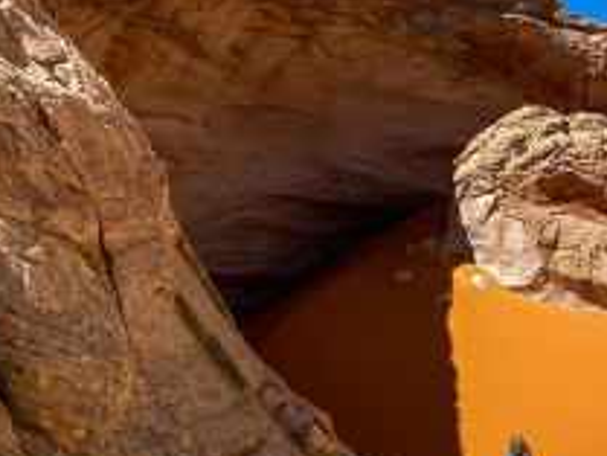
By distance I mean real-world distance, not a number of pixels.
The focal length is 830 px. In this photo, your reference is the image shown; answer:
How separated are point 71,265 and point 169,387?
1.29m

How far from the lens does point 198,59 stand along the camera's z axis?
14390 mm

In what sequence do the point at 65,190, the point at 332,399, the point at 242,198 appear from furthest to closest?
the point at 242,198 > the point at 332,399 > the point at 65,190

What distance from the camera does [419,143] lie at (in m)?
17.1

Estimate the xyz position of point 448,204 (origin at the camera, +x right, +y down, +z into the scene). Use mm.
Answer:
(3169, -505, 17566)

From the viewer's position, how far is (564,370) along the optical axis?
480 inches

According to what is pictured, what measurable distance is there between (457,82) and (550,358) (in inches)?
230

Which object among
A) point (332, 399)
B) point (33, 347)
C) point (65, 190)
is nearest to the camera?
point (33, 347)

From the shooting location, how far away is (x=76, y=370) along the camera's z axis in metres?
6.02

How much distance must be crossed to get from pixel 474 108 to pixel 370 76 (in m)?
2.35

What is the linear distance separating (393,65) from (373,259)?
4134 millimetres

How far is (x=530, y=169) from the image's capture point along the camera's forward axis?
46.7 ft

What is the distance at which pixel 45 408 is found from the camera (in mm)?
5847

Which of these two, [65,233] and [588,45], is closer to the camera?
[65,233]

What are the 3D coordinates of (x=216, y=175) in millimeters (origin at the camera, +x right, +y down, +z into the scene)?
(-1513, -1005, 16506)

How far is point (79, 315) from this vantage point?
638cm

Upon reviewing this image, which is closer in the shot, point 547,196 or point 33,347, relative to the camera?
point 33,347

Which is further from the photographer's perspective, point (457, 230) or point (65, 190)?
point (457, 230)

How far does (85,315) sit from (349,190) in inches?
472

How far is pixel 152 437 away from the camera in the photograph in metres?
6.56

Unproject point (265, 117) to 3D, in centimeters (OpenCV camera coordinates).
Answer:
(-58, -204, 1575)

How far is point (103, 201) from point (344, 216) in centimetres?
1149

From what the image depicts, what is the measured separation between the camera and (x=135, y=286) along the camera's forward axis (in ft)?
24.5
